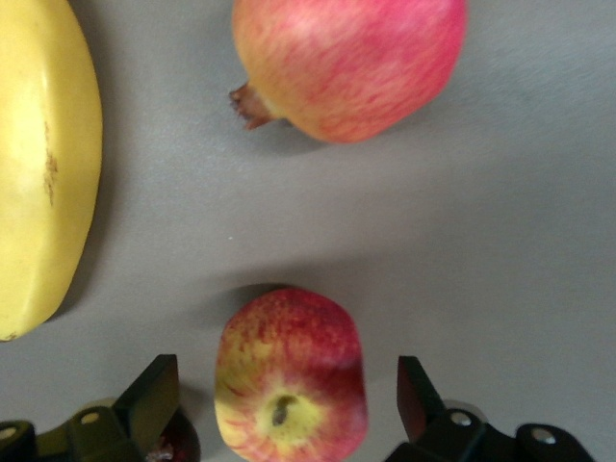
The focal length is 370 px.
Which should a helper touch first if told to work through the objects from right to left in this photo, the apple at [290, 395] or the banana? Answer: the apple
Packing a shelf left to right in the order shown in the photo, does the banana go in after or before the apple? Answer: before
